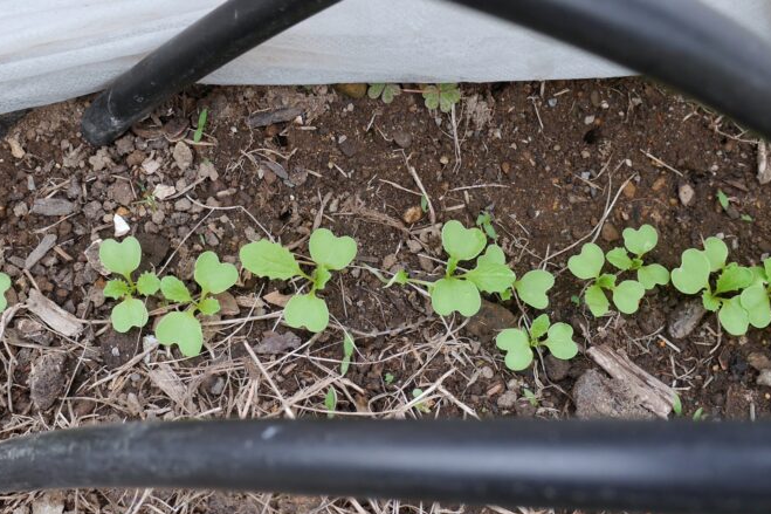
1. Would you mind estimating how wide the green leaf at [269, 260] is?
1.5 centimetres
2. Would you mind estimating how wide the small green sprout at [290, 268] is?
4.1 centimetres
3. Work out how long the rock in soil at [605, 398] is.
3.7 centimetres
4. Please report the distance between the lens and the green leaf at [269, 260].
45.0 centimetres
